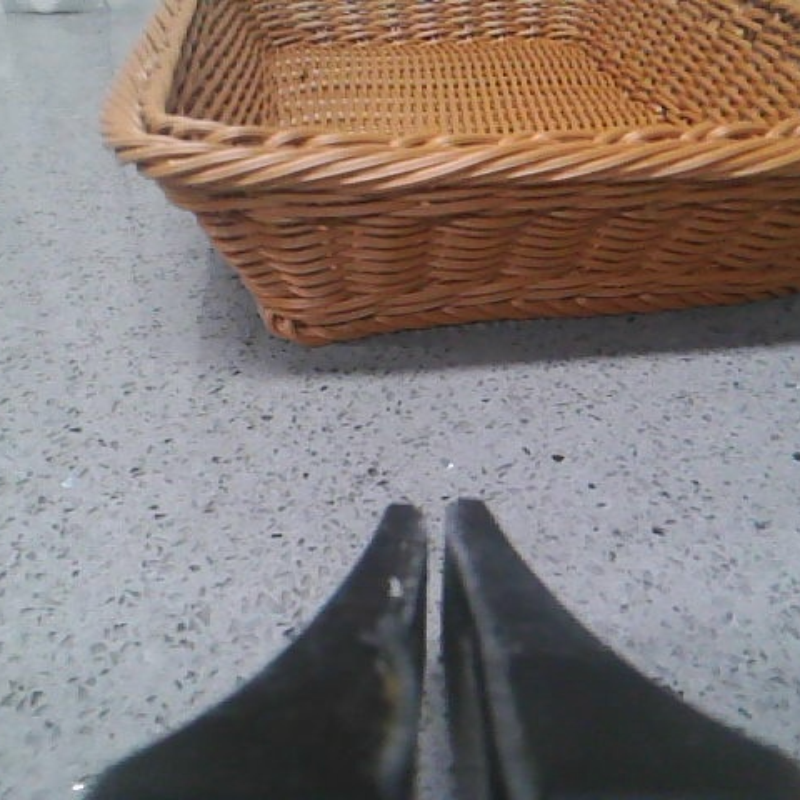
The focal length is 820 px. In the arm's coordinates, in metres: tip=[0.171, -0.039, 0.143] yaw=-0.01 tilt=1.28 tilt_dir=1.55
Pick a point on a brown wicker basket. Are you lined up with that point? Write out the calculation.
Brown wicker basket: pixel (395, 165)
Where the gripper would land, going straight down: (415, 740)
Offset right in the image ≈ -0.009 m
Offset up in the image ≈ 0.097 m
Image right, in the arm's axes = (cos(yaw), sin(yaw)) = (cos(-0.01), sin(-0.01)) = (1.000, -0.010)
Image up, in the arm's axes = (-sin(yaw), cos(yaw)) = (0.010, 1.000)
Move = offset right · image right + offset up · image up = -0.009 · (1.000, -0.010) + 0.097 · (0.010, 1.000) = (-0.008, 0.097) m
Target = tip + move = (0.171, -0.039) + (-0.008, 0.097) = (0.163, 0.058) m
Distance to move = √((-0.008)² + 0.097²) = 0.097 m
Lined up (within 0.02 m)? 0.097 ≥ 0.02, so no
